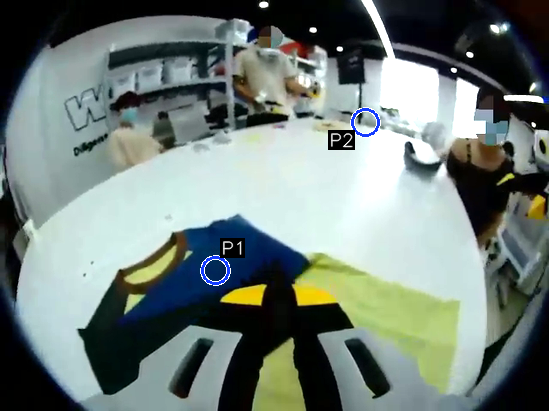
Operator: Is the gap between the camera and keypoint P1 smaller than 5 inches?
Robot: Nope
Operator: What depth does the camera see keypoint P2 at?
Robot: 104.5 inches.
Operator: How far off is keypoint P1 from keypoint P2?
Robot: roughly 129.2 inches
